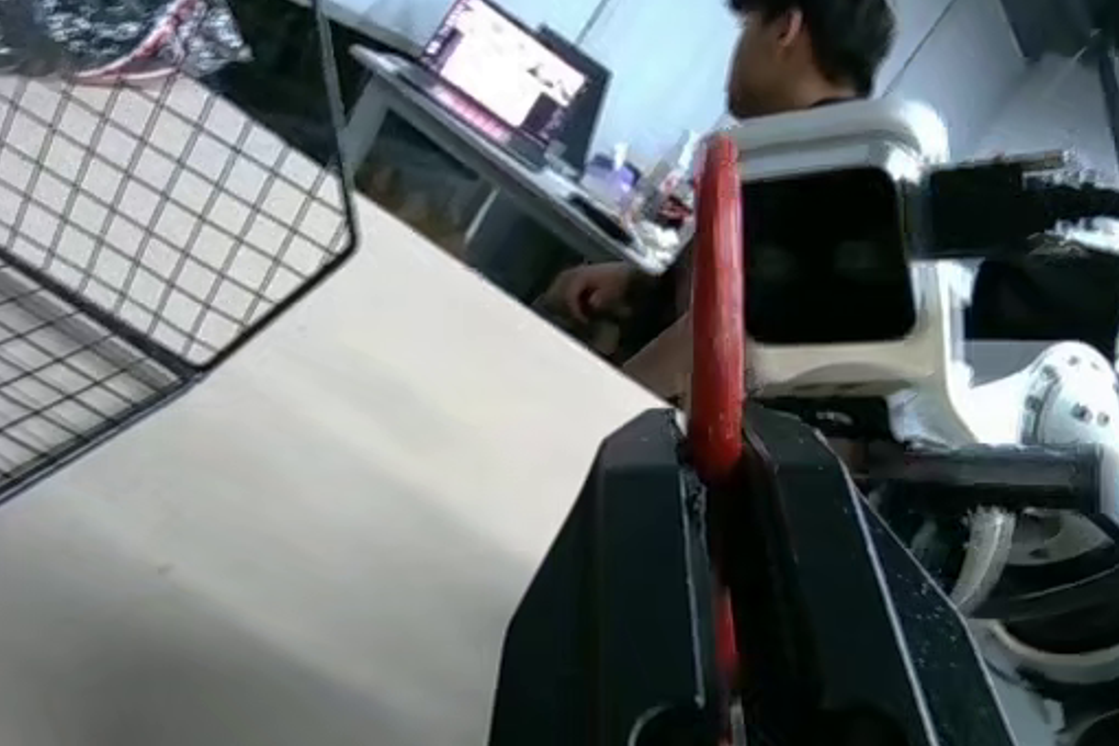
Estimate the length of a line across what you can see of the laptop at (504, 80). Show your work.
Actual size ≈ 26.8 cm
Endpoints: (438, 33), (563, 122)
Size in the image = sqrt((563 - 438)^2 + (122 - 33)^2) = 153 px
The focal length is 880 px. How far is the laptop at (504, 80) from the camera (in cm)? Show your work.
Distance = focal length * actual size / size in the image = 880 * 26.8 / 153 = 154.1 cm
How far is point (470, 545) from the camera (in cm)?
32.0
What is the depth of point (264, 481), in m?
0.28
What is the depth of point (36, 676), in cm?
17.3
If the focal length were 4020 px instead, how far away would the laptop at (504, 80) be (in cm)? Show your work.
Distance = focal length * actual size / size in the image = 4020 * 26.8 / 153 = 704.2 cm
